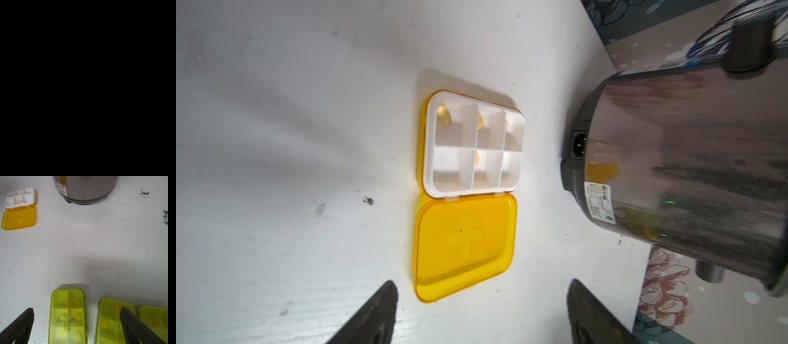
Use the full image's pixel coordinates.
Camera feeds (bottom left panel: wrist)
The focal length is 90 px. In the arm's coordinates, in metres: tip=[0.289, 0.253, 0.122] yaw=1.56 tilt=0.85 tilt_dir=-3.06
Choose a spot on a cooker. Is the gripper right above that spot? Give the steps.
Cooker: at (85, 189)
Spot straight below the gripper: (82, 306)
Gap right in the picture ≈ 0.014 m
Gap up in the picture ≈ 0.234 m
Picture right, in the arm's axes = (cos(yaw), sin(yaw)) = (cos(1.56), sin(1.56)) = (0.011, 1.000)
Picture up, in the arm's axes = (-sin(yaw), cos(yaw)) = (-1.000, 0.011)
Move = gap right × picture right + gap up × picture up = 0.014 × (0.011, 1.000) + 0.234 × (-1.000, 0.011) = (-0.234, 0.017) m
Goal = tip + move = (0.289, 0.253) + (-0.234, 0.017) = (0.055, 0.270) m
Length of the move = √((-0.234)² + 0.017²) = 0.235 m
Lined up (within 0.02 m)? 0.235 ≥ 0.02, so no
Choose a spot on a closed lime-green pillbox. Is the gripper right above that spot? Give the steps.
Closed lime-green pillbox: at (68, 315)
Spot straight below the gripper: (82, 306)
Gap right in the picture ≈ -0.027 m
Gap up in the picture ≈ -0.015 m
Picture right, in the arm's axes = (cos(yaw), sin(yaw)) = (cos(1.56), sin(1.56)) = (0.011, 1.000)
Picture up, in the arm's axes = (-sin(yaw), cos(yaw)) = (-1.000, 0.011)
Move = gap right × picture right + gap up × picture up = -0.027 × (0.011, 1.000) + (-0.015) × (-1.000, 0.011) = (0.015, -0.027) m
Goal = tip + move = (0.289, 0.253) + (0.015, -0.027) = (0.304, 0.226) m
Length of the move = √(0.015² + (-0.027)²) = 0.031 m
Lined up (within 0.02 m)? 0.031 ≥ 0.02, so no
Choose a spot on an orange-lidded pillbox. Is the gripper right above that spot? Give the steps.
Orange-lidded pillbox: at (19, 209)
Spot straight below the gripper: (82, 306)
Gap right in the picture ≈ -0.192 m
Gap up in the picture ≈ 0.252 m
Picture right, in the arm's axes = (cos(yaw), sin(yaw)) = (cos(1.56), sin(1.56)) = (0.011, 1.000)
Picture up, in the arm's axes = (-sin(yaw), cos(yaw)) = (-1.000, 0.011)
Move = gap right × picture right + gap up × picture up = -0.192 × (0.011, 1.000) + 0.252 × (-1.000, 0.011) = (-0.254, -0.189) m
Goal = tip + move = (0.289, 0.253) + (-0.254, -0.189) = (0.035, 0.064) m
Length of the move = √((-0.254)² + (-0.189)²) = 0.317 m
Lined up (within 0.02 m)? 0.317 ≥ 0.02, so no
